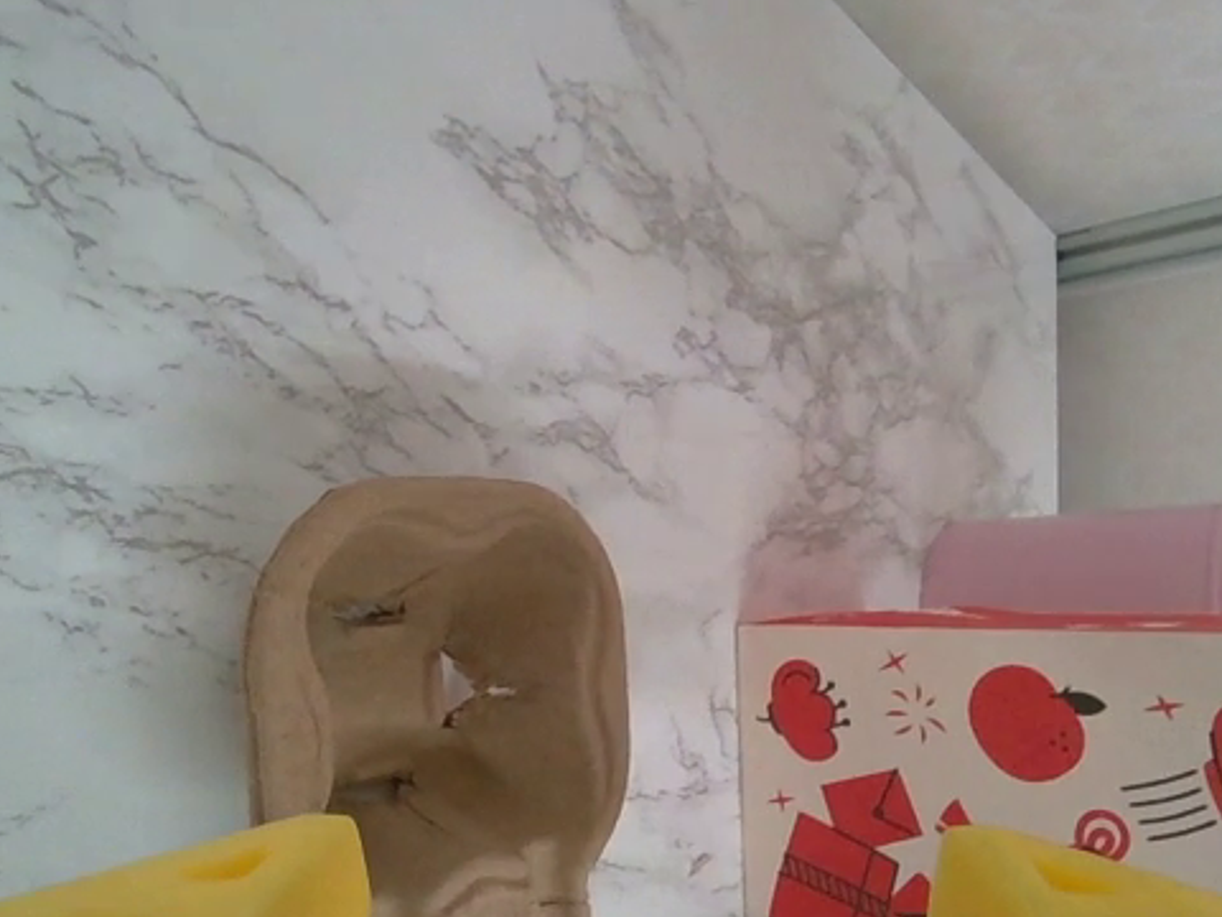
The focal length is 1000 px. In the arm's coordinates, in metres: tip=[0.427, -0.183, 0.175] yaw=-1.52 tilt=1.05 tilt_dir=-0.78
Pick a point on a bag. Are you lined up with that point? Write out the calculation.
Bag: pixel (1192, 750)
Where the gripper would land if lowered straight down: (13, 759)
Offset right in the image ~ 0.257 m
Offset up in the image ~ -0.003 m
Image right, in the arm's axes = (cos(yaw), sin(yaw)) = (cos(-1.52), sin(-1.52)) = (0.051, -0.999)
Image up, in the arm's axes = (-sin(yaw), cos(yaw)) = (0.999, 0.051)
Move = offset right * image right + offset up * image up = 0.257 * (0.051, -0.999) + (-0.003) * (0.999, 0.051) = (0.010, -0.257) m
Goal = tip + move = (0.427, -0.183) + (0.010, -0.257) = (0.437, -0.440) m
Distance to move = sqrt(0.010**2 + (-0.257)**2) = 0.257 m
Lined up (within 0.02 m)? 0.257 >= 0.02, so no
